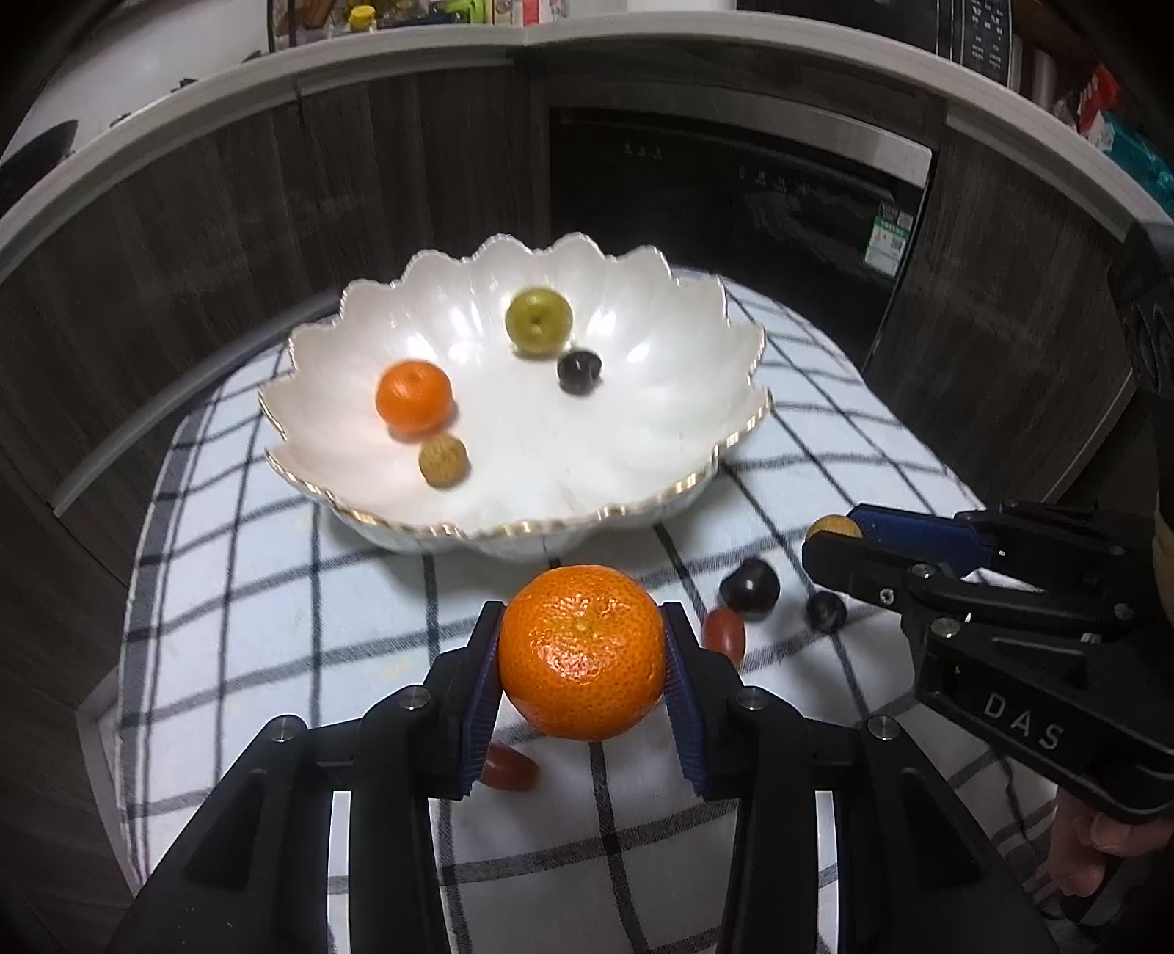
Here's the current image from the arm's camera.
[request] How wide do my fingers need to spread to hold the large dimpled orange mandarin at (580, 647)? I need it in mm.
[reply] 38 mm
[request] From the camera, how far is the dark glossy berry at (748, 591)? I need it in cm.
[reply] 18.4 cm
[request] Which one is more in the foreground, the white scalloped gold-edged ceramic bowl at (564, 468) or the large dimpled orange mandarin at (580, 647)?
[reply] The large dimpled orange mandarin
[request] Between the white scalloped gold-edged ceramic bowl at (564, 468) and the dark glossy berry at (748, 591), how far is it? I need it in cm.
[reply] 11.5 cm
